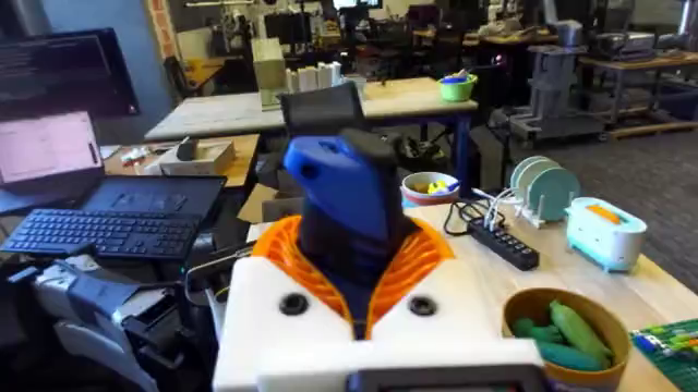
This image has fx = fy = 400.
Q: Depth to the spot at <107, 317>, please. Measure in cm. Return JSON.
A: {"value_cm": 39.0}
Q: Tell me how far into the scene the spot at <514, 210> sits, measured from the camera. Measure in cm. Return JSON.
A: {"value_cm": 83.4}
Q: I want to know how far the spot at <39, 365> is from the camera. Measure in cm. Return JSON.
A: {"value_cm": 47.7}
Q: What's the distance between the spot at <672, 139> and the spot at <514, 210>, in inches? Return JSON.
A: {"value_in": 121.1}
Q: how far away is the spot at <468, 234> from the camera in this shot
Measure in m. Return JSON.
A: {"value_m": 0.766}
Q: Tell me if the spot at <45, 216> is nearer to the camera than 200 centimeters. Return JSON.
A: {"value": true}
